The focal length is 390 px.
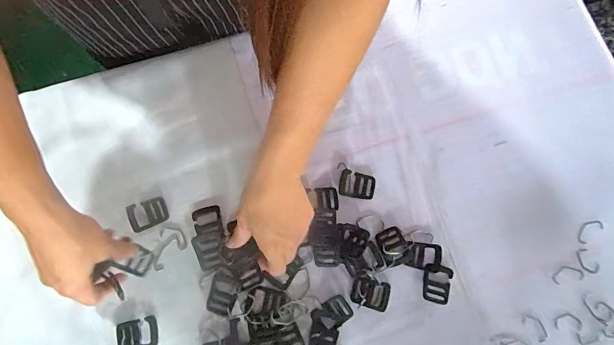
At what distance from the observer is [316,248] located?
449 millimetres

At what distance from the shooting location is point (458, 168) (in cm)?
48.3

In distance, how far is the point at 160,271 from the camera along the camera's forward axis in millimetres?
436

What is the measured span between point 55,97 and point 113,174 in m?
0.120

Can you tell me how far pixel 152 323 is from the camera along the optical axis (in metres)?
0.427

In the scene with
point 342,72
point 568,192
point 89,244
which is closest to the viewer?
point 342,72

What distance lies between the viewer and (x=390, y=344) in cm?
42.9

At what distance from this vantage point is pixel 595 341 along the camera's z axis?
0.436 m

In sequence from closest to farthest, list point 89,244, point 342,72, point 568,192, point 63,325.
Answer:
point 342,72 < point 89,244 < point 63,325 < point 568,192

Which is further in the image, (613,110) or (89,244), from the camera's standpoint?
(613,110)

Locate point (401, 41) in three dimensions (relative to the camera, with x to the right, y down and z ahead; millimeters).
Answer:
(123, -172, 507)

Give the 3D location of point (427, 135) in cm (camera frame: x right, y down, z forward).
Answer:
(15.2, -4.7, 48.9)

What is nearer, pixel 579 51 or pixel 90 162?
pixel 90 162

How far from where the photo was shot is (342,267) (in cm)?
44.6

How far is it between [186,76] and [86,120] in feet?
0.433

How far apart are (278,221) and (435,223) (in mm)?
201

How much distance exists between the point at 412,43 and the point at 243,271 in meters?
0.358

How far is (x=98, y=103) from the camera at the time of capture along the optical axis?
47.8 centimetres

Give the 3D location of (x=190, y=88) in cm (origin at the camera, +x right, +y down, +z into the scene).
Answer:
(-14.5, -10.4, 48.2)

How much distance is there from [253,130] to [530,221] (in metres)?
0.354

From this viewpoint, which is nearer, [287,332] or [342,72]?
[342,72]

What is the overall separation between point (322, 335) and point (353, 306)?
47mm

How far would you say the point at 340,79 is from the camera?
12.05 inches
